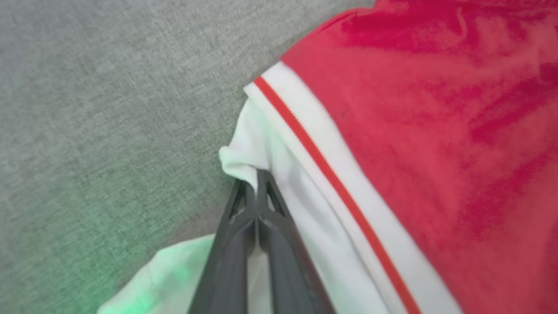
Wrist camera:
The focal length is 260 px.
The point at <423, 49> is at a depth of 0.120 meters.
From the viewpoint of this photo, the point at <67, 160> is 0.086 meters away.
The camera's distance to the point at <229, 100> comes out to 0.098 meters.
